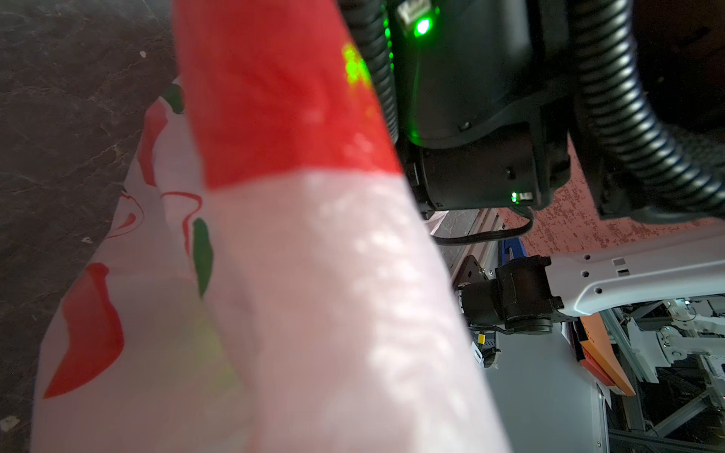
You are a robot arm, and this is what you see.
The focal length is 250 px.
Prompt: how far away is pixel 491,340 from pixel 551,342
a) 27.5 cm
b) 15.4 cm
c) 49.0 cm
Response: a

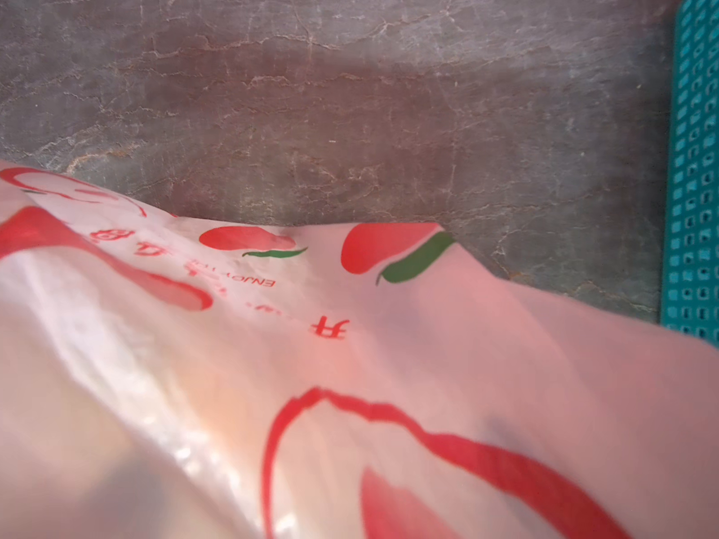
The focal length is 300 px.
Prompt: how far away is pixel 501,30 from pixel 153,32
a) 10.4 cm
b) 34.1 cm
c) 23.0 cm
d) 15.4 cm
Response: b

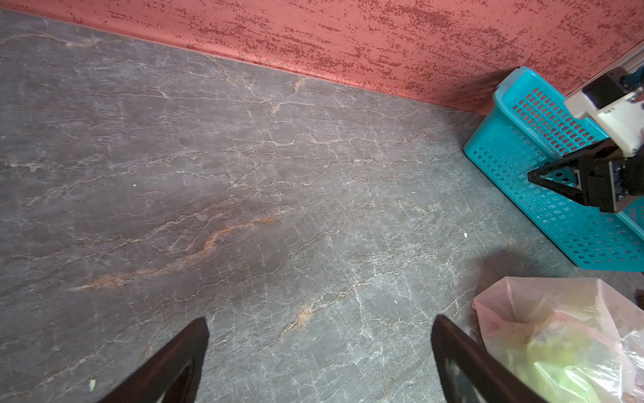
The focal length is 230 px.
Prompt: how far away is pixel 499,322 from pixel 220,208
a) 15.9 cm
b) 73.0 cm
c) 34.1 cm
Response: c

